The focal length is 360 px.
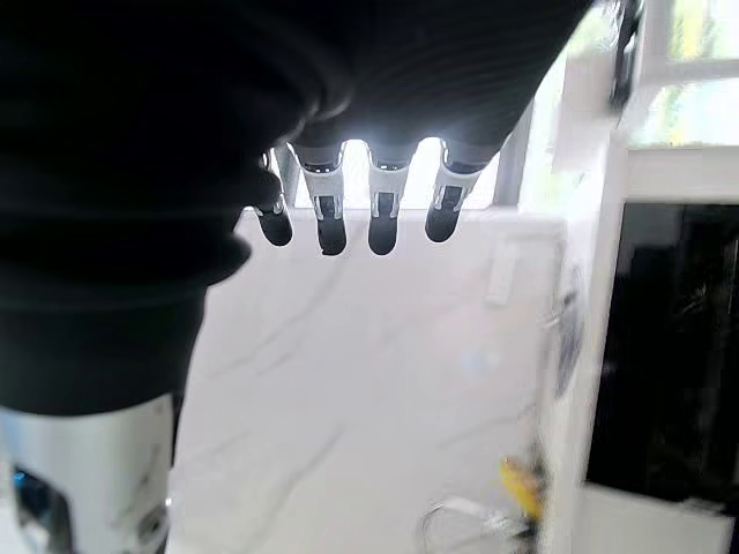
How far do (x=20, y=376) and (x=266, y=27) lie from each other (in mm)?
94

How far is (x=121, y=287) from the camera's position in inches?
3.27

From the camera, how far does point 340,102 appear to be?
0.297 ft

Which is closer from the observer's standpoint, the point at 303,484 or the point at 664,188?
the point at 664,188

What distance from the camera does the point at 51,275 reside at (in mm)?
88

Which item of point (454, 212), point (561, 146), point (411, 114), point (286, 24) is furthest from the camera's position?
point (561, 146)

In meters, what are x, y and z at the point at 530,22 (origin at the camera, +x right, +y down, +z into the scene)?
(0.037, -0.057, 0.075)

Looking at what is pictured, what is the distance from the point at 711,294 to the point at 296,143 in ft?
3.147

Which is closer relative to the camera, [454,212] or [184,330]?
[184,330]

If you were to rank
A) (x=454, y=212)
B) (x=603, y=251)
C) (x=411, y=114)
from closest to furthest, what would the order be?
1. (x=411, y=114)
2. (x=454, y=212)
3. (x=603, y=251)

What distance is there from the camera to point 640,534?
2.362 feet

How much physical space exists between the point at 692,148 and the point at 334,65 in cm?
100.5

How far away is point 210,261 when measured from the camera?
0.091 metres

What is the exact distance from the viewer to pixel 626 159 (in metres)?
0.761

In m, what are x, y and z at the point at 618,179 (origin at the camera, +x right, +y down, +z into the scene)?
(0.552, -0.243, 0.764)

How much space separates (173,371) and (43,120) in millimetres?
79

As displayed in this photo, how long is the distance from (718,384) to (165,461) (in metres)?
0.989

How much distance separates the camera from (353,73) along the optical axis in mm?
85

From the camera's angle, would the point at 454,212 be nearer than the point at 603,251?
Yes

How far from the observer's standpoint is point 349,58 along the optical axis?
83 millimetres

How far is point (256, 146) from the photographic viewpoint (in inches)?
3.32

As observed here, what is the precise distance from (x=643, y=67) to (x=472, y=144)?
1.066 meters

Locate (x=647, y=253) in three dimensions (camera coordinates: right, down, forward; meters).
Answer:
(0.612, -0.089, 0.763)
